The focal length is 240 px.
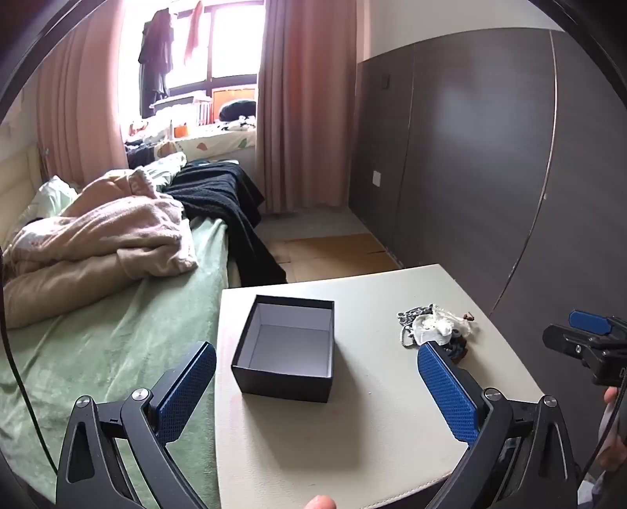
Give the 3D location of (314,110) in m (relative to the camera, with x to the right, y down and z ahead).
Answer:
(-0.009, -1.056, 1.316)

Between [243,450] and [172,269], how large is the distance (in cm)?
35.6

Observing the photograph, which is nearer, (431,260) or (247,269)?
(247,269)

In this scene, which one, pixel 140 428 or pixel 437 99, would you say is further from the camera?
pixel 437 99

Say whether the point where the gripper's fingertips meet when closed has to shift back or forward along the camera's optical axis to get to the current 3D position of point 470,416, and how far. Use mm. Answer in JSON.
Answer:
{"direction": "back", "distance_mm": 75}

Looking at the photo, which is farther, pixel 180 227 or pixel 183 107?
pixel 183 107

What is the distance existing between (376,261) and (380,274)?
2.802ft

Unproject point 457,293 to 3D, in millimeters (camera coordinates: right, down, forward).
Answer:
(268, 40, 397)

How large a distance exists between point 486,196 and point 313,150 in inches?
46.90

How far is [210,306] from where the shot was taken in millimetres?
376

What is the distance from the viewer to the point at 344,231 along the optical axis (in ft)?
5.07

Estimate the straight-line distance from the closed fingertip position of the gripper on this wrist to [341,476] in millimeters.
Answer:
173

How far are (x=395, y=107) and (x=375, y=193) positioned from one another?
551 mm

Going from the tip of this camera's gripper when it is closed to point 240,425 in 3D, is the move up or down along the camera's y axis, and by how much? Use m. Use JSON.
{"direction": "down", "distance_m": 0.132}

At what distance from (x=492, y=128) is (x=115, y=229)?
106.8 centimetres

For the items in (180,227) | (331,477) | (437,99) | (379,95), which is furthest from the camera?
(379,95)

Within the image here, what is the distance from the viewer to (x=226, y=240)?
0.65 meters

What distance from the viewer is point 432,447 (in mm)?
190

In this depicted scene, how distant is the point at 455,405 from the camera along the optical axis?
0.216 feet

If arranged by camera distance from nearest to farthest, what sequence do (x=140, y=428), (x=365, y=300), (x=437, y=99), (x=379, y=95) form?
(x=140, y=428) < (x=365, y=300) < (x=437, y=99) < (x=379, y=95)

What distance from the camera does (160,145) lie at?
1266 mm

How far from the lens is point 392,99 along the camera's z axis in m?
0.99

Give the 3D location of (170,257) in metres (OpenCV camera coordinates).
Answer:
(-0.290, -0.029, 0.422)

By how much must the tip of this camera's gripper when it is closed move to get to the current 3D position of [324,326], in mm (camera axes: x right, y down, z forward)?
(12, 40, 197)

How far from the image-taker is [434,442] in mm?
194

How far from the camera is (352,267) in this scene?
4.012 feet

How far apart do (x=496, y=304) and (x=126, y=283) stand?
3.311 feet
